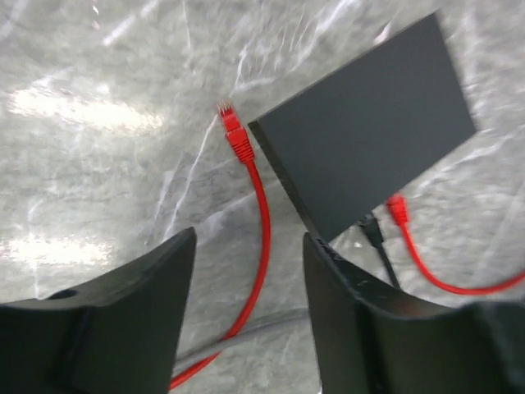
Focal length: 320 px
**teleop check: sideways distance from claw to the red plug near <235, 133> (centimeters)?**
1.2 centimeters left to line up with the red plug near <235, 133>.

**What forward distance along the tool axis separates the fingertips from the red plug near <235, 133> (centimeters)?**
8.7 centimeters or so.

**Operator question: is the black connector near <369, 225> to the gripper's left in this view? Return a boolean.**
false

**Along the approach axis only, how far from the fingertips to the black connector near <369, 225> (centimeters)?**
Looks like 6.2 centimeters.

